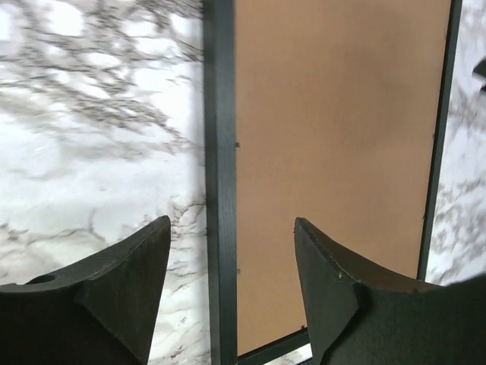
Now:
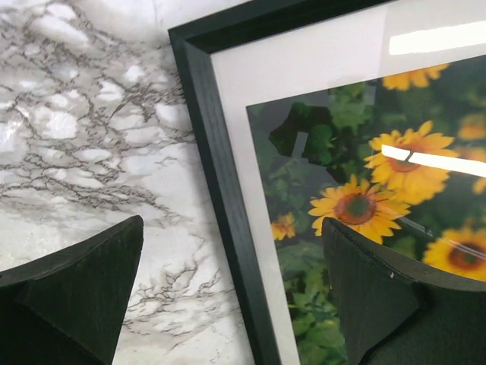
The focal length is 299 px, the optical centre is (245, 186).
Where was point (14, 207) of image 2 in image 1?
[7, 110]
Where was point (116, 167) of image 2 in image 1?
[125, 78]
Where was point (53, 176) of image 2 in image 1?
[54, 78]
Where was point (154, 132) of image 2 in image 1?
[167, 45]
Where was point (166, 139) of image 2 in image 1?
[180, 55]
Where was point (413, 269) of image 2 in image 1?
on the gripper
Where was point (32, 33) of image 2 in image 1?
out of view
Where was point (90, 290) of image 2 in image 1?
on the gripper
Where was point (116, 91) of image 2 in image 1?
out of view
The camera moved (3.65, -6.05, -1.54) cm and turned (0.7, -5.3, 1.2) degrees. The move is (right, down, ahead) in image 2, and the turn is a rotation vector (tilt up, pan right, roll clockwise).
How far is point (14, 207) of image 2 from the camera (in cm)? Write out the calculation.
In image 1: (7, 110)
Lens distortion: small
Corrected for the turn = (7, 110) rotated by (-0.7, 5.3, -1.2) degrees = (48, 123)
Disparity in y = 123 - 207 = -84 px
Pixels from centre = 123 - 186 = -63 px
Depth = (focal length · move down - pixels from centre · move ahead) / disparity = (299 · (-6.05) - (-63) · (-1.54)) / (-84) = (-1808.95 - 97.02) / (-84) = -1905.97 / (-84) = 22.7 cm
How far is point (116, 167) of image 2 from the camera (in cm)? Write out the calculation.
In image 1: (125, 78)
Lens distortion: small
Corrected for the turn = (125, 78) rotated by (-0.7, 5.3, -1.2) degrees = (154, 88)
Disparity in y = 88 - 167 = -79 px
Pixels from centre = 88 - 186 = -98 px
Depth = (focal length · move down - pixels from centre · move ahead) / disparity = (299 · (-6.05) - (-98) · (-1.54)) / (-79) = (-1808.95 - 150.92) / (-79) = -1959.87 / (-79) = 24.8 cm
